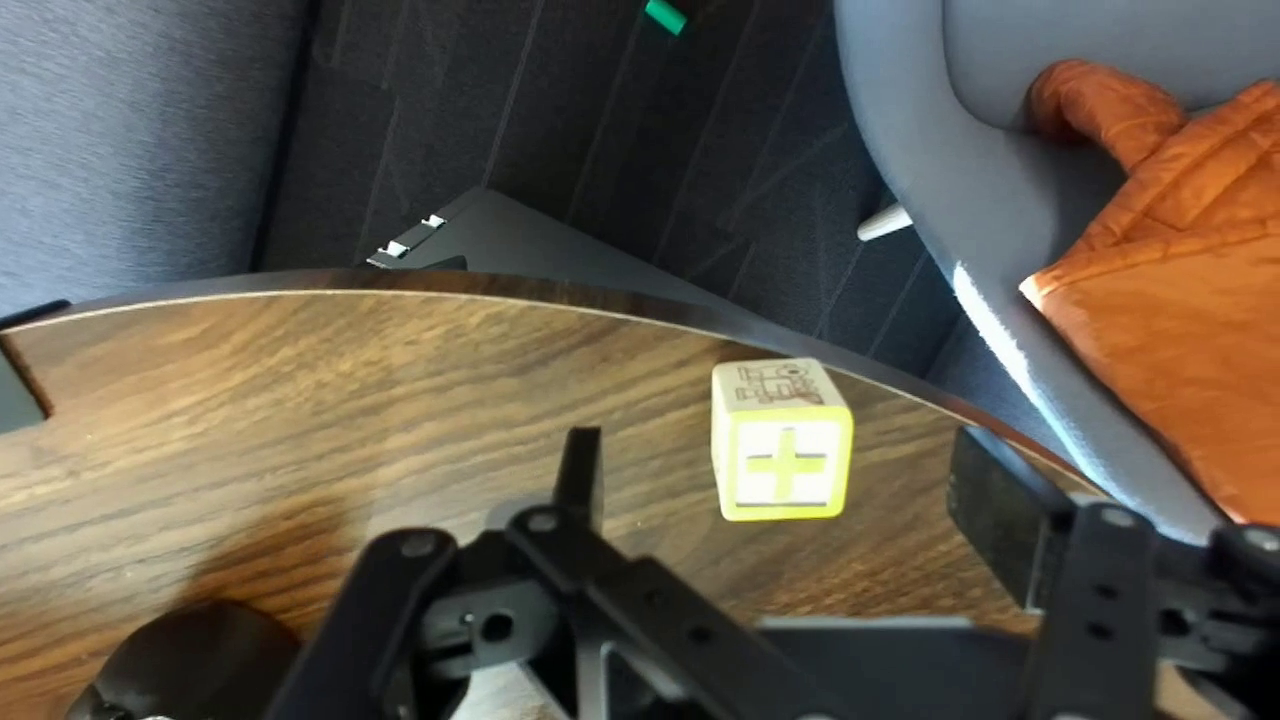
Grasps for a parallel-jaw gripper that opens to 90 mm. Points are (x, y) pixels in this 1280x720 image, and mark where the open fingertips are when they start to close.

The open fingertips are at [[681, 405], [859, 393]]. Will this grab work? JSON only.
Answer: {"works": true}

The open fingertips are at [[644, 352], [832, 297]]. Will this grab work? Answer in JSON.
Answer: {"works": false, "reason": "slips"}

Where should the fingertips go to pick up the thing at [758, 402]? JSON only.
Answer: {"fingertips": [[673, 424], [866, 419]]}

